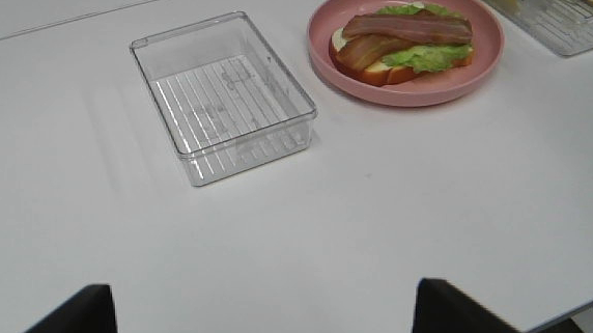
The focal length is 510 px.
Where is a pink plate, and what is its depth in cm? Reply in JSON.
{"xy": [443, 86], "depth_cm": 53.5}
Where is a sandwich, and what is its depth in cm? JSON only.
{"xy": [392, 45], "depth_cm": 54.1}
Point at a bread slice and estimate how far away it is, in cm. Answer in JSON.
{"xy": [378, 75], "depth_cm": 53.3}
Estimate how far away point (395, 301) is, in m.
0.386
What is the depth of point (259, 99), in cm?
54.7
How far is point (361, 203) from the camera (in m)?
0.449
